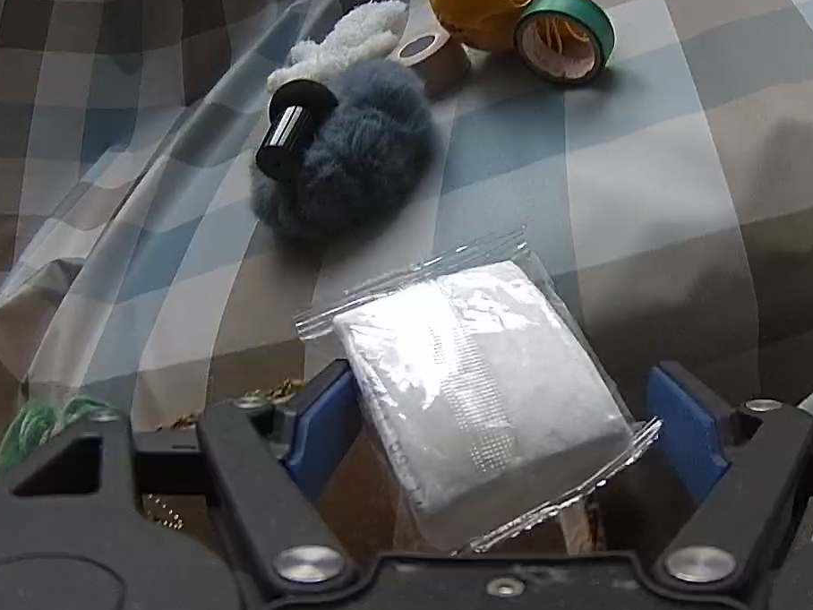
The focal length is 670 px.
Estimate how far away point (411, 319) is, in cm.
14.9
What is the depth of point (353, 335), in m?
0.145
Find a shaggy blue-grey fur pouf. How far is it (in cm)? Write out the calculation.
Position in the image: (364, 163)
Endpoints: (286, 235), (420, 82)
Size in pixels = √((420 − 286)² + (235 − 82)²) = 203 px
Real size ≈ 9.9 cm
Depth = focal length × real size ÷ size in pixels = 670 × 9.9 ÷ 203 = 32.7 cm
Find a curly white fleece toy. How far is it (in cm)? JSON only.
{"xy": [369, 33], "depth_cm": 40.7}
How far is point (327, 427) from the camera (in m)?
0.121
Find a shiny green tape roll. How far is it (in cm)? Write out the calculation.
Position in the image: (563, 33)
Endpoints: (521, 15), (607, 58)
Size in pixels = √((607 − 521)² + (58 − 15)²) = 96 px
Real size ≈ 4.5 cm
Depth = focal length × real size ÷ size in pixels = 670 × 4.5 ÷ 96 = 31.4 cm
